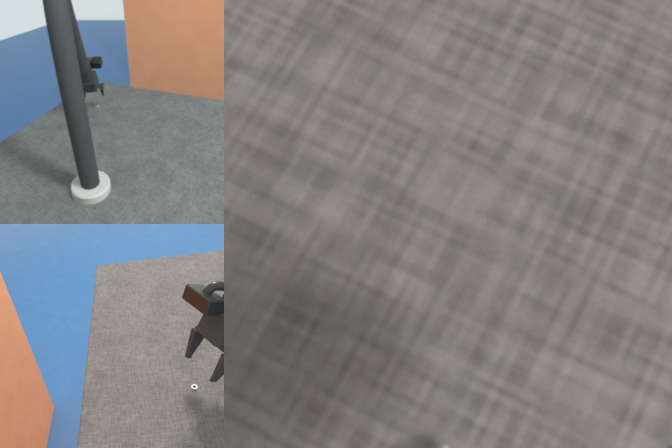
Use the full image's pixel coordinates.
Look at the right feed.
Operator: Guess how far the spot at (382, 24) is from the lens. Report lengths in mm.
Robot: 183 millimetres.
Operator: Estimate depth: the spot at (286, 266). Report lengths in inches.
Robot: 6.7 inches.
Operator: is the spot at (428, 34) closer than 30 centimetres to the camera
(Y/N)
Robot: Y.
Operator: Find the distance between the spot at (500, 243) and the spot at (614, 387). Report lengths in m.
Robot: 0.028 metres.
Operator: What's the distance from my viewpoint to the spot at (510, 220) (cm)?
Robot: 17.0 centimetres.
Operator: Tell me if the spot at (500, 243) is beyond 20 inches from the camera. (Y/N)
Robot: N.
